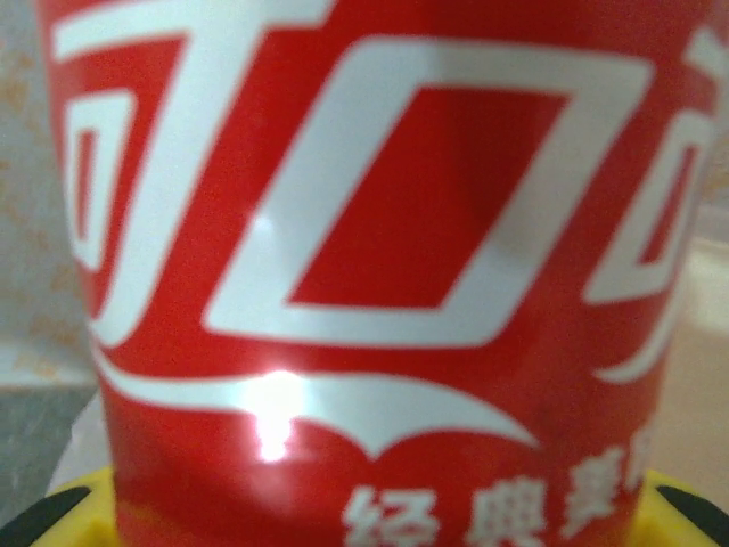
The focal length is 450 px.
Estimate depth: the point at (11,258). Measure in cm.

It's about 37.5 cm away.

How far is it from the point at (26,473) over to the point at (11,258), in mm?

approx 239 mm

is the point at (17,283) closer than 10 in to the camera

No.

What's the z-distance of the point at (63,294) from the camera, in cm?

Depth: 40.7 cm.

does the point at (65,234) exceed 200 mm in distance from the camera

Yes.

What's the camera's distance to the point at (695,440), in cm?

That's 19.3 cm.

